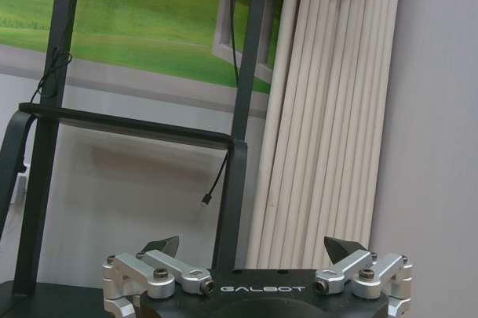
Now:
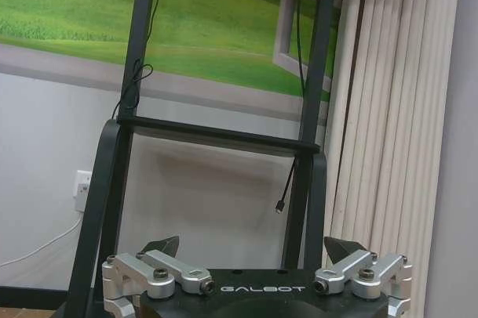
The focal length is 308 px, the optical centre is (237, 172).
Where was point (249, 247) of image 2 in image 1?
[186, 241]
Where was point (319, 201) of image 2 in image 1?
[237, 193]
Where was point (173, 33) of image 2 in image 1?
[108, 22]
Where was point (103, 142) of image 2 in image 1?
[12, 130]
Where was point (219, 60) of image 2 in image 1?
[155, 50]
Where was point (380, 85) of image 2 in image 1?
[316, 76]
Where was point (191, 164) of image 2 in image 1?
[126, 156]
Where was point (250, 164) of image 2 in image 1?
[188, 157]
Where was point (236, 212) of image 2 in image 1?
[173, 205]
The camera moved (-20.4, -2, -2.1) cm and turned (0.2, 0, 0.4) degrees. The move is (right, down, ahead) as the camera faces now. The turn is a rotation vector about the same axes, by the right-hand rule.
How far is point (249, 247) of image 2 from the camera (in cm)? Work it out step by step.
In image 1: (186, 241)
Lens distortion: small
Without the rotation = (186, 241) rotated by (-0.2, 0, -0.4) degrees = (186, 242)
Parallax in x = 186 - 249 = -63 px
Pixels from centre = 186 - 237 = -51 px
Depth = (focal length * move right - pixels from centre * move ahead) / parallax = (308 * (-20.4) - (-51) * (-2.1)) / (-63) = (-6283.2 - 107.1) / (-63) = -6390.3 / (-63) = 101.4 cm
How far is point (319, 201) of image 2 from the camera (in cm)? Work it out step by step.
In image 1: (237, 193)
Lens distortion: small
Without the rotation = (237, 193) rotated by (-0.2, 0, -0.4) degrees = (237, 194)
Parallax in x = 237 - 319 = -82 px
Pixels from centre = 237 - 237 = 0 px
Depth = (focal length * move right - pixels from centre * move ahead) / parallax = (308 * (-20.4) - 0 * (-2.1)) / (-82) = (-6283.2 - 0) / (-82) = -6283.2 / (-82) = 76.6 cm
